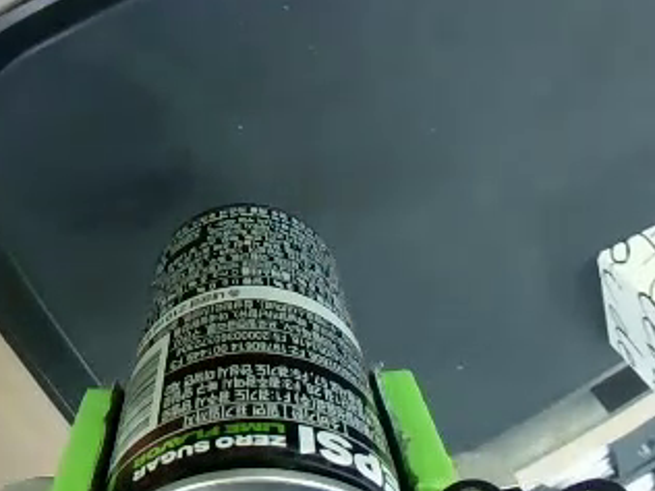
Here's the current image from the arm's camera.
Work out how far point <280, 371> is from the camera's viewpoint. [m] ~0.116 m
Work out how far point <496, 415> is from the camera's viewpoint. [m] ~0.328 m
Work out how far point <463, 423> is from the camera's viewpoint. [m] ~0.324 m
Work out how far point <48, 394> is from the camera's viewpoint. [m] ~0.254 m
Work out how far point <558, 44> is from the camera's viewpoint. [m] ~0.252 m
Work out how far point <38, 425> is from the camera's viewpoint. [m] ~0.271 m
